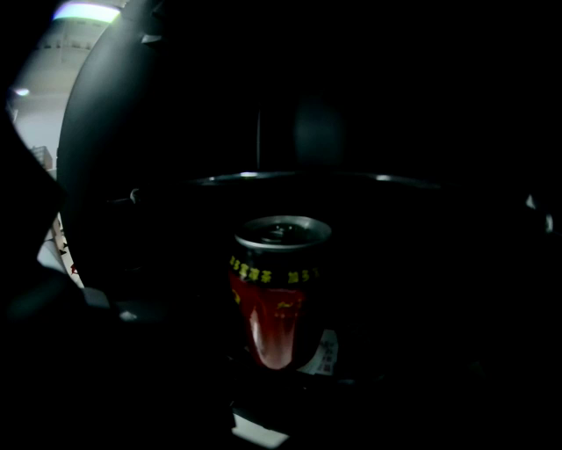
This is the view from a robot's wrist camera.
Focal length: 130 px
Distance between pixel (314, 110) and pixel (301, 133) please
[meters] approx. 0.057 meters
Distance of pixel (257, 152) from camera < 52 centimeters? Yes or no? yes
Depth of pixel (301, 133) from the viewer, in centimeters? approx. 23.9 centimeters
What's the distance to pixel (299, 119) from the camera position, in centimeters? approx. 23.4 centimeters
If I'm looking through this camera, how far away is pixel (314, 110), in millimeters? approx. 220 millimeters
